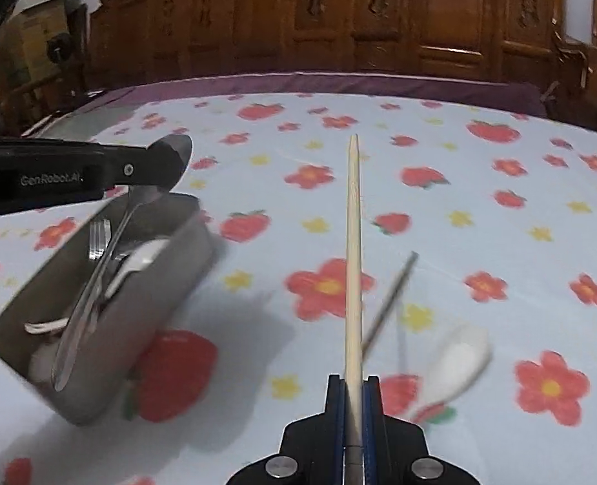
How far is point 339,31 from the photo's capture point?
122.9 centimetres

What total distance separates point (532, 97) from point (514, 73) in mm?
145

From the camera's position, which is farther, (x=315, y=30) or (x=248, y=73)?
(x=248, y=73)

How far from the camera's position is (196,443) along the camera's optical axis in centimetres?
21.8

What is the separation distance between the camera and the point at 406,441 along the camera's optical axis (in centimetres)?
7.8

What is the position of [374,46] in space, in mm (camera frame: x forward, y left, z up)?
(1198, -230, 660)

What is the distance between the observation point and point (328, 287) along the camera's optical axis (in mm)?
309

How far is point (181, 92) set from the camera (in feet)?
4.478

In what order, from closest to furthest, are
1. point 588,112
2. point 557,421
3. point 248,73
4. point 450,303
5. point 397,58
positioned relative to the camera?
point 557,421, point 450,303, point 588,112, point 397,58, point 248,73

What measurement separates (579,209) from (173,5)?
5.645 ft

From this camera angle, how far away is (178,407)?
24.0cm

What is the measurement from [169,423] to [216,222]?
0.727 feet

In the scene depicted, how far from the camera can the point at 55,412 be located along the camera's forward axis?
246 millimetres

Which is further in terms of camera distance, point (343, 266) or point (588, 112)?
point (588, 112)

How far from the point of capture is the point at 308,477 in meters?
0.070

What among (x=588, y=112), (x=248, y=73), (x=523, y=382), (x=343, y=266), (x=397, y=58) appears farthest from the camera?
(x=248, y=73)

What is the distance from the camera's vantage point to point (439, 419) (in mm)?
207

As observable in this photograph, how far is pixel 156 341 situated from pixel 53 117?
1756 mm

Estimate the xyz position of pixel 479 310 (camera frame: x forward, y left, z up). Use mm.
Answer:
(267, -133, -48)

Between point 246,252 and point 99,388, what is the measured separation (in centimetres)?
17.7

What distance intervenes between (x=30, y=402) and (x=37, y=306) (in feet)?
0.280

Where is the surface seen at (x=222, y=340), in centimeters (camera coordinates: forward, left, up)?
(28.2, 5.6, -7.0)

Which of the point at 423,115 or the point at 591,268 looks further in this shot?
the point at 423,115
